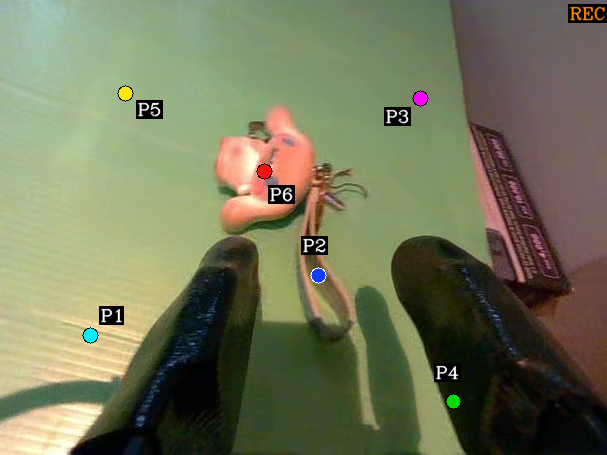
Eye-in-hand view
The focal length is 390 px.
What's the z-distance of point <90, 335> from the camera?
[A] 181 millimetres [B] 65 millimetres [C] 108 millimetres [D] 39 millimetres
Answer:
C
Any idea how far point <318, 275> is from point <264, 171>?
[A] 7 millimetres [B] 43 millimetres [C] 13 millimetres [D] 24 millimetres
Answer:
B
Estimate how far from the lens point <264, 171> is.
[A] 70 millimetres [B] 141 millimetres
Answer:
B
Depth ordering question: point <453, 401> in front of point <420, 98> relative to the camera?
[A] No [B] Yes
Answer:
B
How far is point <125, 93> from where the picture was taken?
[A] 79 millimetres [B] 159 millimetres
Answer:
B
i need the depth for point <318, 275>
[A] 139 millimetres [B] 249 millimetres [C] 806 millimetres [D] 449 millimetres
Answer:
A
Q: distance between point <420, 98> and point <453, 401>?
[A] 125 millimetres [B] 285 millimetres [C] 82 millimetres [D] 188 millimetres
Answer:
D
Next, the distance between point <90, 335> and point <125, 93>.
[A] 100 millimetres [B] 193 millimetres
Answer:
A
